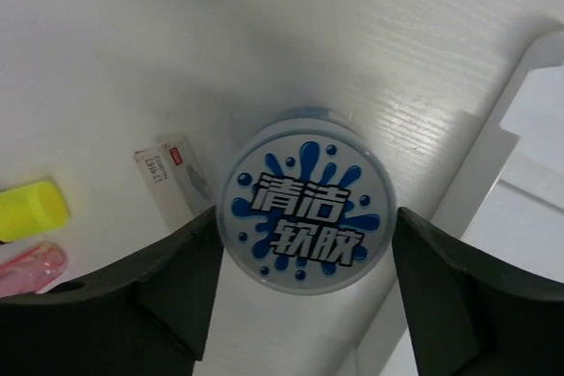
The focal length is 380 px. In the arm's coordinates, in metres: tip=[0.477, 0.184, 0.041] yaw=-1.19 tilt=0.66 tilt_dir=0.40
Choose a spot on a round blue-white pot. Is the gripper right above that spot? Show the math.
Round blue-white pot: at (308, 213)
Spot straight below the gripper: (307, 214)
Offset right in the image ≈ 0.001 m
Offset up in the image ≈ 0.007 m
Image right, in the arm's axes = (cos(yaw), sin(yaw)) = (cos(-1.19), sin(-1.19)) = (0.372, -0.928)
Image up, in the arm's axes = (-sin(yaw), cos(yaw)) = (0.928, 0.372)
Move = offset right × image right + offset up × image up = 0.001 × (0.372, -0.928) + 0.007 × (0.928, 0.372) = (0.007, 0.002) m
Goal = tip + move = (0.477, 0.184) + (0.007, 0.002) = (0.484, 0.186) m
Length of the move = √(0.007² + 0.002²) = 0.007 m
Lined up (within 0.02 m)? 0.007 < 0.02, so yes
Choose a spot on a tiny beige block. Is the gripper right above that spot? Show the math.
Tiny beige block: at (173, 177)
Spot straight below the gripper: (307, 214)
Offset right in the image ≈ -0.062 m
Offset up in the image ≈ 0.010 m
Image right, in the arm's axes = (cos(yaw), sin(yaw)) = (cos(-1.19), sin(-1.19)) = (0.372, -0.928)
Image up, in the arm's axes = (-sin(yaw), cos(yaw)) = (0.928, 0.372)
Move = offset right × image right + offset up × image up = -0.062 × (0.372, -0.928) + 0.010 × (0.928, 0.372) = (-0.014, 0.061) m
Goal = tip + move = (0.477, 0.184) + (-0.014, 0.061) = (0.463, 0.245) m
Length of the move = √((-0.014)² + 0.061²) = 0.063 m
Lined up (within 0.02 m)? 0.063 ≥ 0.02, so no
